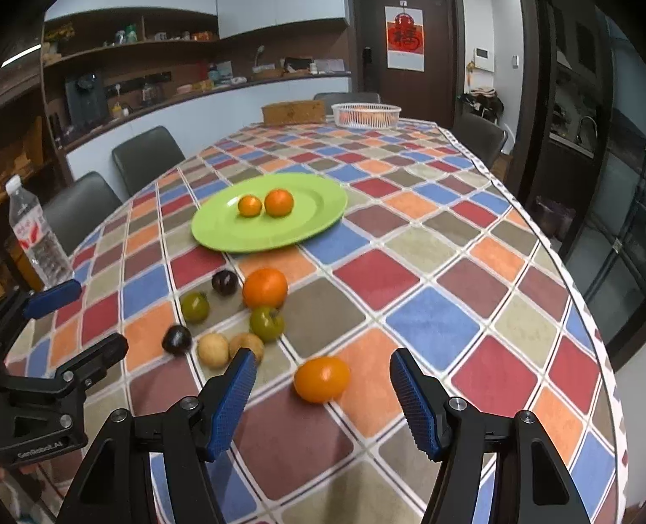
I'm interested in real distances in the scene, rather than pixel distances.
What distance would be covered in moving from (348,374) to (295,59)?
2.363m

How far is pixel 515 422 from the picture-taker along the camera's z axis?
0.057 meters

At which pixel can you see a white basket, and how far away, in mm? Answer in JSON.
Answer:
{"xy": [366, 115], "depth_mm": 768}

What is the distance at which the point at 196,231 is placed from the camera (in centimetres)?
30.7

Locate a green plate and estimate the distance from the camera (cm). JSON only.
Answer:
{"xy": [311, 228], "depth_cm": 29.1}

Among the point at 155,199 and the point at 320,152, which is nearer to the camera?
the point at 155,199

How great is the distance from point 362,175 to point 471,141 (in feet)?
1.540

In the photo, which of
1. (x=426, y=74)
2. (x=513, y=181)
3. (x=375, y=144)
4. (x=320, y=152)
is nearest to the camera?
(x=320, y=152)

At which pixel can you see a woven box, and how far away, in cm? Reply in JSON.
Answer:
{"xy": [293, 111], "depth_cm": 91.1}

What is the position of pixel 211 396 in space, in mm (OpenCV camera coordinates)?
(-40, 47, 77)

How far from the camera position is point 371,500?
10.3cm

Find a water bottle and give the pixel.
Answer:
(37, 236)

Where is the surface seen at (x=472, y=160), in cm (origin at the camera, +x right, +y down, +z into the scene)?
(37.6, -26.6, 54.5)

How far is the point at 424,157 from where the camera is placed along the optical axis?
553 millimetres

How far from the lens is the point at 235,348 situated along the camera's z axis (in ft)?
0.561

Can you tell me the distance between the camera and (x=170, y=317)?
8.78 inches

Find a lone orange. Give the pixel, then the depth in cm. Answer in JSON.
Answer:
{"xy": [321, 379], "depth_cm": 14.9}

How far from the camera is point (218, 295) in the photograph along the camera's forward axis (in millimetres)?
244

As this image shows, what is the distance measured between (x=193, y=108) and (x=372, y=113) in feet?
3.862

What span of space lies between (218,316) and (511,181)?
211.3 centimetres

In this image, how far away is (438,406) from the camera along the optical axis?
71 mm

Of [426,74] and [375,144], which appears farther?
[426,74]
